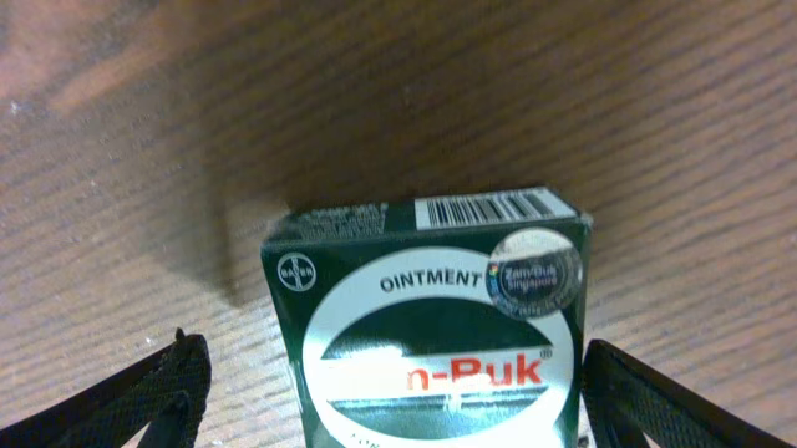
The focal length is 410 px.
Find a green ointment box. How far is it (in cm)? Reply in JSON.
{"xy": [427, 286], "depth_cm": 7.6}
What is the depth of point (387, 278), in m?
0.077
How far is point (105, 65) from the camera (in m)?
0.091
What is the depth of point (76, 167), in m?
0.099
